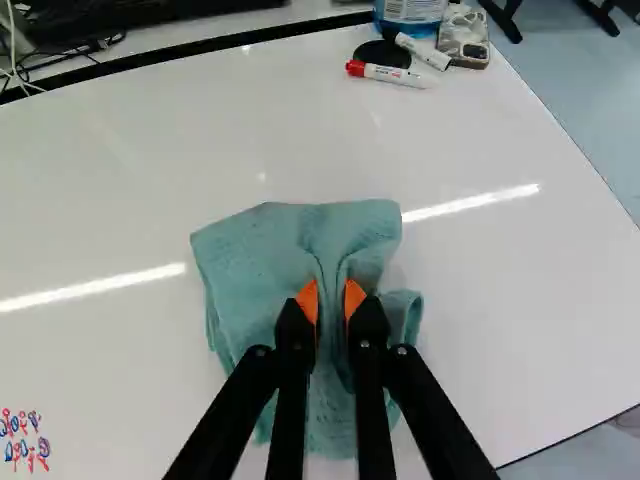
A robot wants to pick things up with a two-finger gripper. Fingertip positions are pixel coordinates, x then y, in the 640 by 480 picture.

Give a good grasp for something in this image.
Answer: [[343, 84], [372, 62]]

